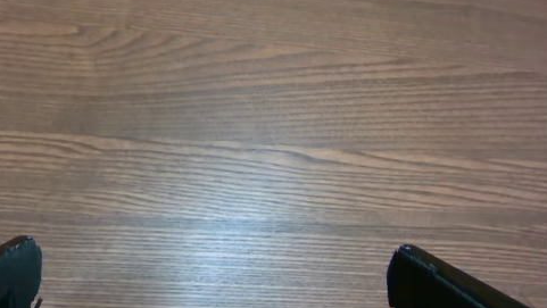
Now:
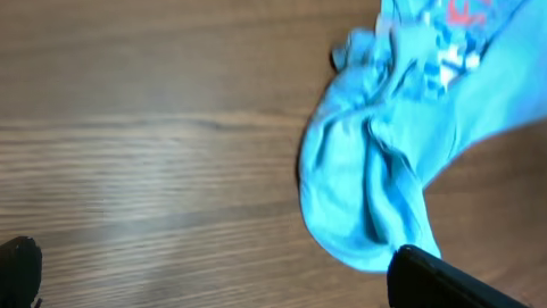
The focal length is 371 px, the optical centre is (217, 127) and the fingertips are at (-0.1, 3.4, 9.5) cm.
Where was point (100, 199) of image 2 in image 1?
[217, 200]
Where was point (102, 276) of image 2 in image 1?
[214, 257]
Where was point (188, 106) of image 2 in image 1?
[285, 140]
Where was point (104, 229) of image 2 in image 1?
[217, 222]
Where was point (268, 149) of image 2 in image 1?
[350, 181]
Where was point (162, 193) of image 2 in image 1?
[262, 203]
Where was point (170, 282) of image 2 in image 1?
[264, 272]
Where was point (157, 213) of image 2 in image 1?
[257, 217]
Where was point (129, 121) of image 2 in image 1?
[240, 147]
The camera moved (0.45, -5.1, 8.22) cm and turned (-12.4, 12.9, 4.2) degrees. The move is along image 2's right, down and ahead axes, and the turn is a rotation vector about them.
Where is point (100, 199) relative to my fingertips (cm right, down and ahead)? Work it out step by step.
Same point in image 1: (217, 200)
Lens distortion: small
Corrected for the turn = (217, 200) rotated by (12.4, -12.9, -4.2) degrees = (135, 122)
Shift in y = 122 − 199 = -77 px
Pixels from centre = 122 − 127 = -5 px
Depth = (focal length × move down − pixels from centre × move ahead) / shift = (371 × (-5.1) − (-5) × 8.22) / (-77) = (-1892.1 − (-41.1)) / (-77) = -1851 / (-77) = 24.0 cm
Right of the camera = (x − centre x) × depth / focal length = (100 − 217) × 24.0 / 371 = -7.6 cm
Down from the camera = (y − centre y) × depth / focal length = (199 − 127) × 24.0 / 371 = 4.7 cm
From the fingertips = (right, down, depth) − fingertips = (-7.6, 4.7, 24.0) − (-0.1, 3.4, 9.5) = (-7.5, 1.3, 14.5) cm
Would closing now pinch that exact spot? no
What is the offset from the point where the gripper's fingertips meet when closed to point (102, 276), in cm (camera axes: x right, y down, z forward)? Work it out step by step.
Same point in image 1: (214, 257)
Lens distortion: small
Corrected for the turn = (214, 257) rotated by (12.4, -12.9, -4.2) degrees = (137, 177)
Shift in y = 177 − 276 = -99 px
Pixels from centre = 177 − 127 = 50 px
Depth = (focal length × move down − pixels from centre × move ahead) / shift = (371 × (-5.1) − 50 × 8.22) / (-99) = (-1892.1 − 411) / (-99) = -2303.1 / (-99) = 23.3 cm
Right of the camera = (x − centre x) × depth / focal length = (102 − 217) × 23.3 / 371 = -7.2 cm
Down from the camera = (y − centre y) × depth / focal length = (276 − 127) × 23.3 / 371 = 9.4 cm
From the fingertips = (right, down, depth) − fingertips = (-7.2, 9.4, 23.3) − (-0.1, 3.4, 9.5) = (-7.1, 6.0, 13.8) cm
Would closing now pinch that exact spot? no
